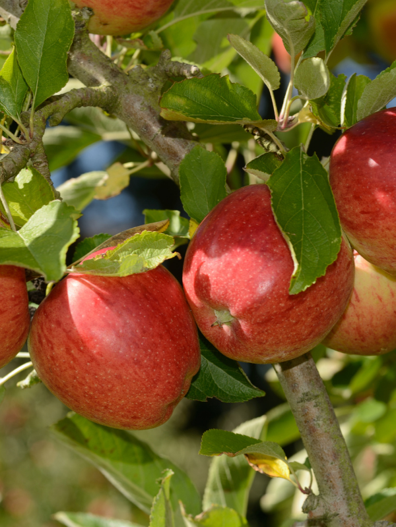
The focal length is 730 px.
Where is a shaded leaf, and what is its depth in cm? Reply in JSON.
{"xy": [306, 216], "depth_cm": 28.4}
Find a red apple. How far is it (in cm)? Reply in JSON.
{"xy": [117, 346], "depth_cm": 29.7}
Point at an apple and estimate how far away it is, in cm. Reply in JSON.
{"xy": [258, 283], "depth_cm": 29.2}
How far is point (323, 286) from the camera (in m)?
0.297
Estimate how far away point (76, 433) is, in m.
0.408
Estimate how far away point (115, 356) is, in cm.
29.7
